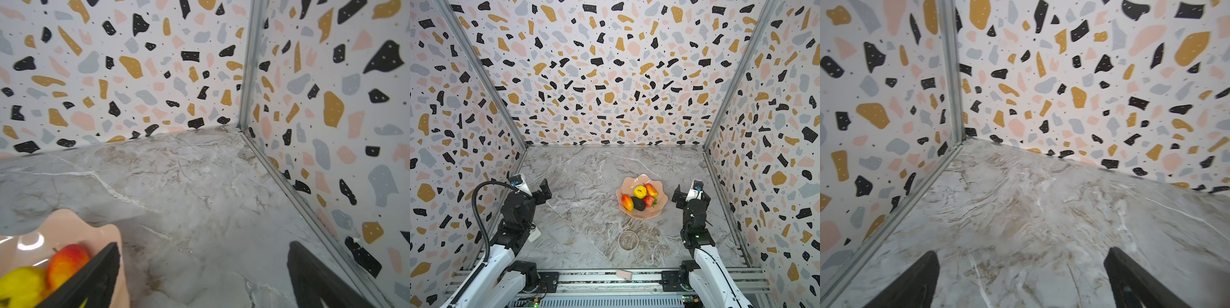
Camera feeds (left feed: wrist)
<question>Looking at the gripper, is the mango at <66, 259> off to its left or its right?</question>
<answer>left</answer>
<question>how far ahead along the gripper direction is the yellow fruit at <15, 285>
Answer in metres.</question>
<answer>around 0.05 m</answer>
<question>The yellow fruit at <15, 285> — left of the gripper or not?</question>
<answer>yes</answer>
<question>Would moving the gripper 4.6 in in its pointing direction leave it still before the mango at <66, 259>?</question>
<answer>no</answer>
